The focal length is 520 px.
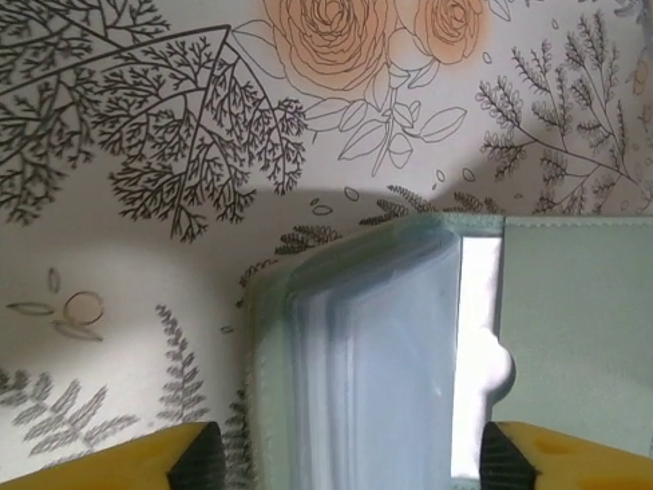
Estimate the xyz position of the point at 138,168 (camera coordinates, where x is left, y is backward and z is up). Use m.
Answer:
(0.039, -0.111, 0.016)

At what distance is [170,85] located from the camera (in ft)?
0.364

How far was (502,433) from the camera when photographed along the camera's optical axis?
0.266 ft

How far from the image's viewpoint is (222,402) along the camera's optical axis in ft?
0.436

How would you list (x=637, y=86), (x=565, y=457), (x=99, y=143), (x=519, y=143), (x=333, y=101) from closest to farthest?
1. (x=565, y=457)
2. (x=99, y=143)
3. (x=333, y=101)
4. (x=519, y=143)
5. (x=637, y=86)

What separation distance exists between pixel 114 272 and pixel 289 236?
43 millimetres

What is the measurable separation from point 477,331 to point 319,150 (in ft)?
0.251

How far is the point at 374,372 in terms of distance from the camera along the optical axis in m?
0.129

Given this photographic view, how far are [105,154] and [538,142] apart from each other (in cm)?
14.7

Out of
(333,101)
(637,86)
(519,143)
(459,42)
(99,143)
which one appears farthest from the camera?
(637,86)

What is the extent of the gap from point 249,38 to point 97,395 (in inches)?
3.40

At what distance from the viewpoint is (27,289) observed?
0.103 metres

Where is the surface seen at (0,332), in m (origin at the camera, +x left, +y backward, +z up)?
(0.063, -0.102, -0.017)

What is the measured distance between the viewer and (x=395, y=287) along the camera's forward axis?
0.131 meters

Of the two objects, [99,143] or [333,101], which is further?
[333,101]

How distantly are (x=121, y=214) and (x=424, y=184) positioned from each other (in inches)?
3.48

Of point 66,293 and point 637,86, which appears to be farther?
point 637,86

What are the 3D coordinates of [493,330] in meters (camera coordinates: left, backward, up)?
(-0.053, -0.162, -0.027)

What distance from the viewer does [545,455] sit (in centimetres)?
7.3

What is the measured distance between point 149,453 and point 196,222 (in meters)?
0.056

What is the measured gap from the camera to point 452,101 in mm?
159

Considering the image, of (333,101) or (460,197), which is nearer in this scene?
(333,101)

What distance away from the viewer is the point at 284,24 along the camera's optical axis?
0.123 meters
